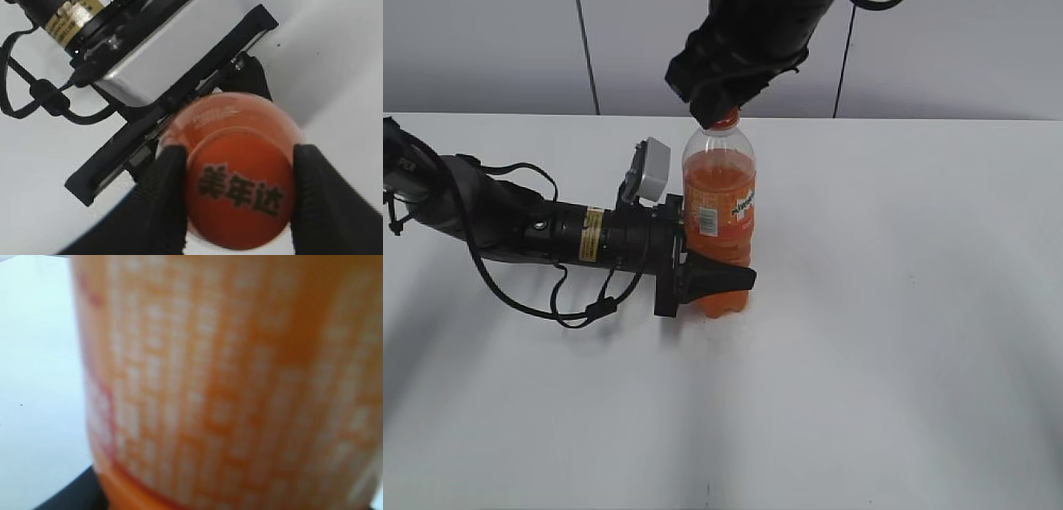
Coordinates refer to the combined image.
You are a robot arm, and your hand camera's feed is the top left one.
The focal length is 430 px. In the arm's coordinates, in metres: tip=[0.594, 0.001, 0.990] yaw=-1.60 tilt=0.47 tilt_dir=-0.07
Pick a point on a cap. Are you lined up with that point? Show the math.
Cap: at (241, 194)
Where the gripper would land: (242, 181)
Offset right in the picture ≈ -0.001 m
Offset up in the picture ≈ -0.001 m
Picture right, in the arm's axes = (cos(yaw), sin(yaw)) = (cos(-1.60), sin(-1.60)) = (-0.029, -1.000)
Picture up, in the arm's axes = (-sin(yaw), cos(yaw)) = (1.000, -0.029)
Move = offset right × picture right + offset up × picture up = -0.001 × (-0.029, -1.000) + (-0.001) × (1.000, -0.029) = (-0.001, 0.001) m
Target = tip + move = (0.594, 0.001) + (-0.001, 0.001) = (0.593, 0.002) m
Distance to move = √((-0.001)² + 0.001²) = 0.001 m
Lined up (within 0.02 m)? 0.001 < 0.02, so yes
